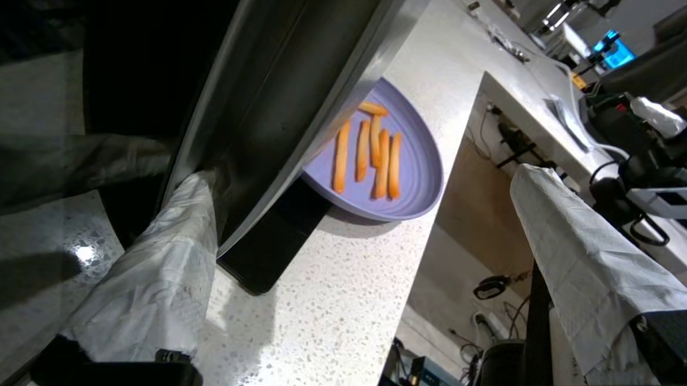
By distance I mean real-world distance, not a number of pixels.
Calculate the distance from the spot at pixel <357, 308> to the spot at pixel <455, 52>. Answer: roughly 0.640 metres
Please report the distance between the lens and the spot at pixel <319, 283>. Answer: roughly 0.261 metres
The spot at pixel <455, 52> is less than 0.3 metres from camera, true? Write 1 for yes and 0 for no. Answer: 0
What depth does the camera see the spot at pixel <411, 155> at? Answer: roughly 0.401 metres
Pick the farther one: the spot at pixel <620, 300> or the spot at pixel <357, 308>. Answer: the spot at pixel <357, 308>
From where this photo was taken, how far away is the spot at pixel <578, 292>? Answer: roughly 0.081 metres
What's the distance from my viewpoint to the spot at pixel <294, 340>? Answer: roughly 0.229 metres
